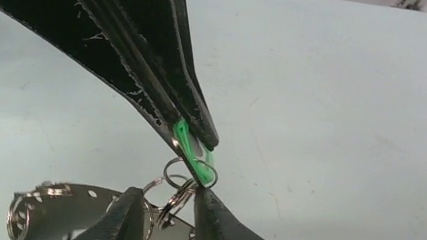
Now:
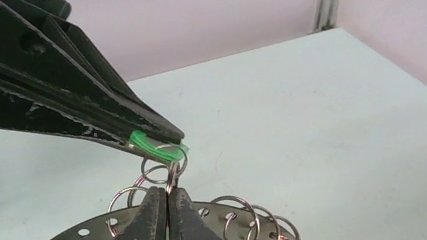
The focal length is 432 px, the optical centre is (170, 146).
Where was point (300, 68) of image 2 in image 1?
[372, 40]
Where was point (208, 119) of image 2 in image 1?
[257, 55]
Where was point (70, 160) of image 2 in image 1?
hidden
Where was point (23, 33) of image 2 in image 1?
moved
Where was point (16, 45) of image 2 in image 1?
moved
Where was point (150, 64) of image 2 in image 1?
out of view
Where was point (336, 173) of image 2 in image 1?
[370, 168]
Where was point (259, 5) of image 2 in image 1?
out of view
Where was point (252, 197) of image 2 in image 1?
[275, 158]
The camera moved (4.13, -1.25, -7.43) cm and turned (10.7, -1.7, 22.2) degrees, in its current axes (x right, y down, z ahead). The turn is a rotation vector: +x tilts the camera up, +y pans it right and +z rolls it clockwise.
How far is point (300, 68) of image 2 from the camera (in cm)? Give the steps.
In image 1: (372, 40)
Lens distortion: small
Without the rotation = (372, 40) rotated by (-10.7, 1.7, -22.2) degrees = (340, 52)
Disparity in x = 340 − 300 = 40 px
Pixels from centre = 340 − 170 = 170 px
Depth = (focal length × move right − pixels from centre × move ahead) ÷ disparity = (432 × 4.13 − 170 × (-7.43)) ÷ 40 = (1784.16 − (-1263.1)) ÷ 40 = 3047.26 ÷ 40 = 76.2 cm
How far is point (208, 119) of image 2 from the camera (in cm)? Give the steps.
In image 1: (257, 55)
Lens distortion: small
Without the rotation = (257, 55) rotated by (-10.7, 1.7, -22.2) degrees = (243, 107)
Disparity in x = 243 − 208 = 35 px
Pixels from centre = 243 − 170 = 73 px
Depth = (focal length × move right − pixels from centre × move ahead) ÷ disparity = (432 × 4.13 − 73 × (-7.43)) ÷ 35 = (1784.16 − (-542.39)) ÷ 35 = 2326.55 ÷ 35 = 66.5 cm
